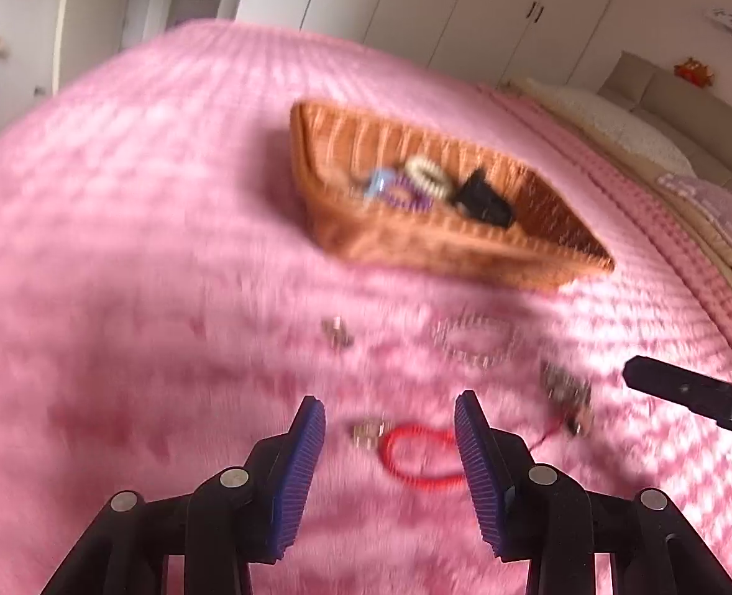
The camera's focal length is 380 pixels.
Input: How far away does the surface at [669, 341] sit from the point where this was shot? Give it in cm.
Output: approx. 36.4 centimeters
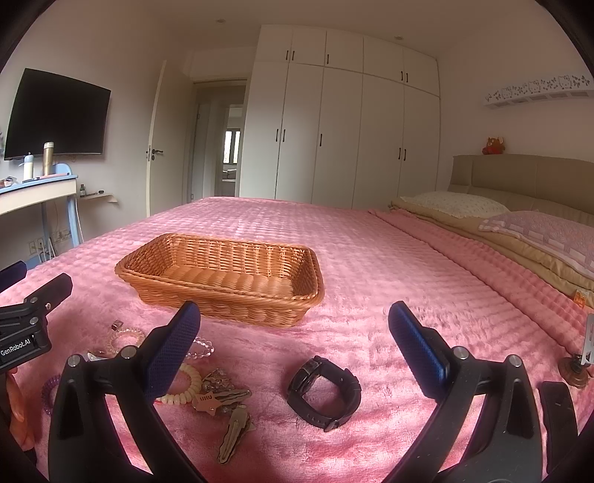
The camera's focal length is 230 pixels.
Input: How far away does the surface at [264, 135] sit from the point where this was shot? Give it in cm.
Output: approx. 201.2 centimeters
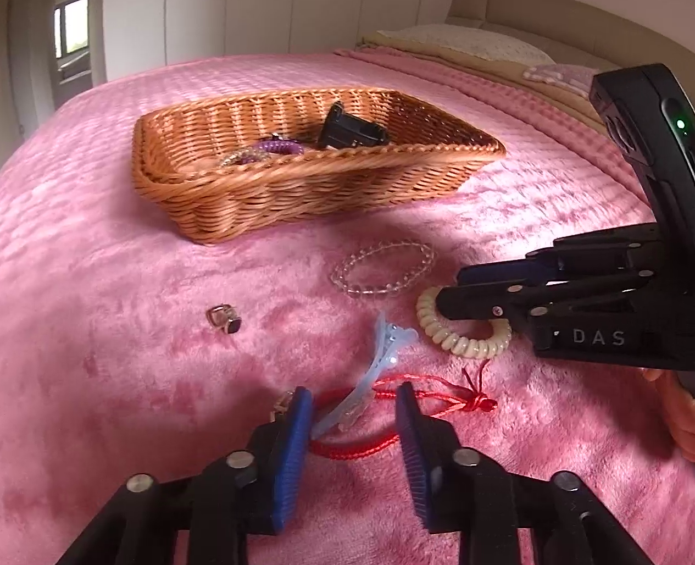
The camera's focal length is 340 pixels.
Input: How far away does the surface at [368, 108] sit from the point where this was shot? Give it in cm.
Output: approx. 35.8 centimeters
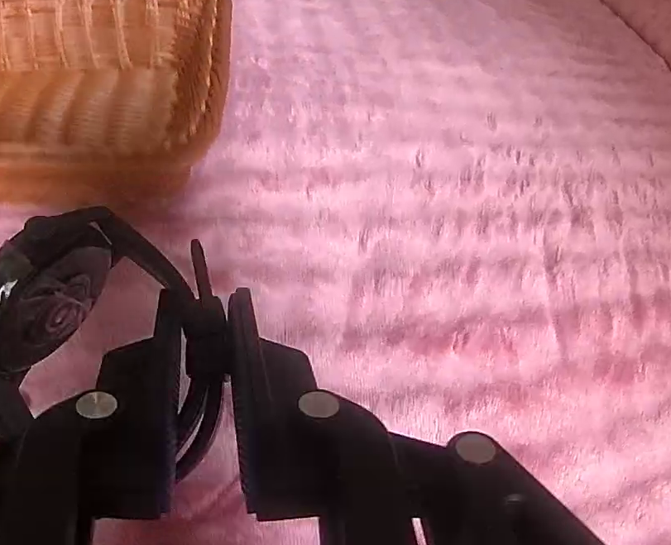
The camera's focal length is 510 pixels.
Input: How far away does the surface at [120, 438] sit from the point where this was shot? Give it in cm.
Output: approx. 7.3 centimeters
